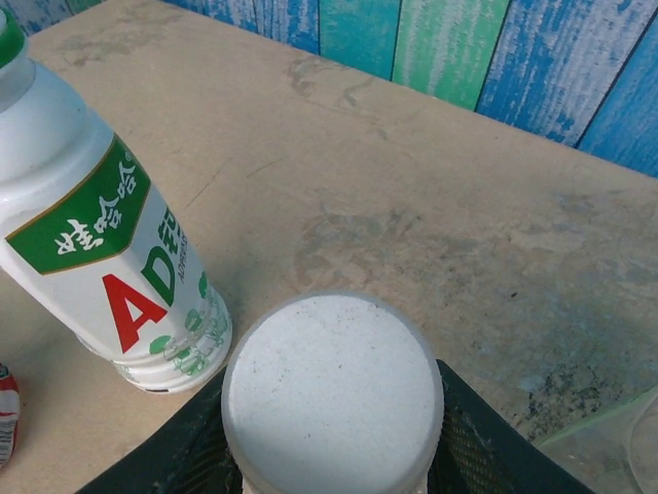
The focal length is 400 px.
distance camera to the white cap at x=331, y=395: 7 cm
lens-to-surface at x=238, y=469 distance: 8 cm
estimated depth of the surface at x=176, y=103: 40 cm
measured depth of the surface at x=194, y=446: 6 cm
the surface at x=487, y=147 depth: 34 cm
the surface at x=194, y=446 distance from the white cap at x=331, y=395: 2 cm
